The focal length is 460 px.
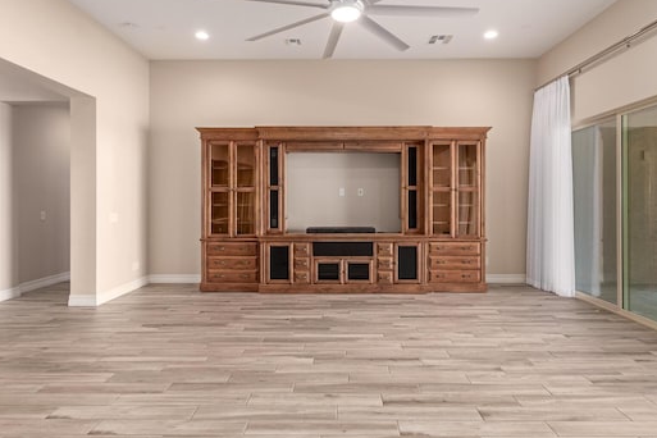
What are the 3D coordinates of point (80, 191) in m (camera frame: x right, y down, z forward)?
(-2.97, -0.33, 5.54)

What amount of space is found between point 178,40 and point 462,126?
4.15 meters

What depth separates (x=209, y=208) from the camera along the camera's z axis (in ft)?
21.2

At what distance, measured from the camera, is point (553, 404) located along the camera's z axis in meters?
2.75

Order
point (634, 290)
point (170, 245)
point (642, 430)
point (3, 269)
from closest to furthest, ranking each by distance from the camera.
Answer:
point (642, 430) → point (634, 290) → point (3, 269) → point (170, 245)

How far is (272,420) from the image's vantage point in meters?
2.58

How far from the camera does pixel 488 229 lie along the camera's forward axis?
6895mm

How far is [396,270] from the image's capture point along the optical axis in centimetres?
630

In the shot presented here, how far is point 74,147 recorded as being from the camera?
18.0 feet

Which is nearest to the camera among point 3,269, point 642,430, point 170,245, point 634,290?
point 642,430

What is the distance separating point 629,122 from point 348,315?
3.64 m

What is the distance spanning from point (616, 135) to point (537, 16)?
1.61 meters

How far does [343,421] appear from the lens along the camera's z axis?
2556mm

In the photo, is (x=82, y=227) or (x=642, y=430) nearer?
(x=642, y=430)

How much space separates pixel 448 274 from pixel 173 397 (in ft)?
14.2

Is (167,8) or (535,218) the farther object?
(535,218)

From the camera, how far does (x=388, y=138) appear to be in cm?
637

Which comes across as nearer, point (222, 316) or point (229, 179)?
point (222, 316)

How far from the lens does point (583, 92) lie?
5.58m

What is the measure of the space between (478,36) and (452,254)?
288 centimetres

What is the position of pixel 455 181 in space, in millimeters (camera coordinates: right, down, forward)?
(1751, -524, 6291)

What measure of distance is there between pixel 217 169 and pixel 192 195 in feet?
2.66

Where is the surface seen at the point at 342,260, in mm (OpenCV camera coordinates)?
(196, 564, 6289)
